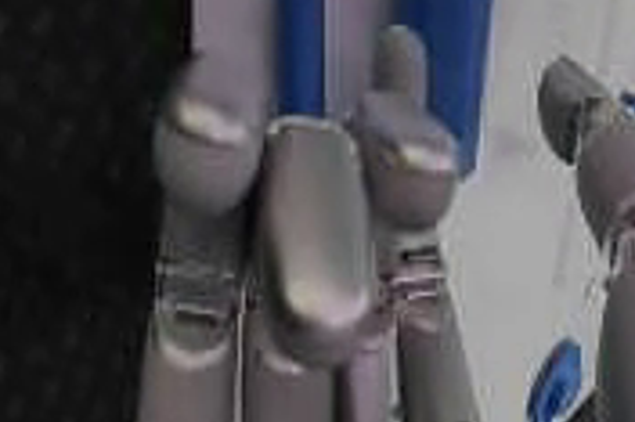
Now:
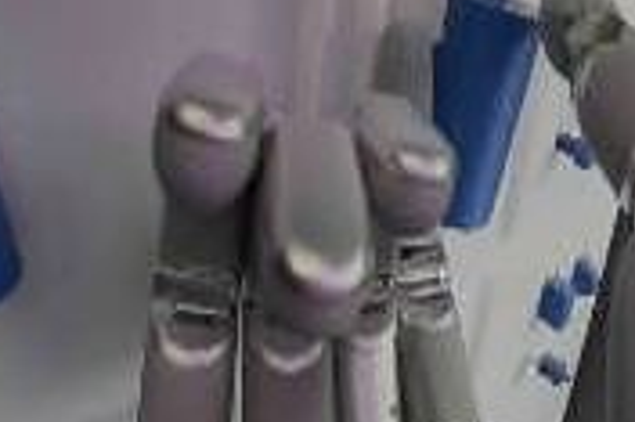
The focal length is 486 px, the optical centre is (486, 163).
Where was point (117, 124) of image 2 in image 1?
[365, 83]
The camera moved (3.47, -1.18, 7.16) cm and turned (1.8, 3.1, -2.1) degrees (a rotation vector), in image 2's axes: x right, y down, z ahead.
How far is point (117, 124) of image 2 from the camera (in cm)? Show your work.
Match in image 1: (365, 83)
Lens distortion: too large to triangulate
Depth ≈ 9.3 cm
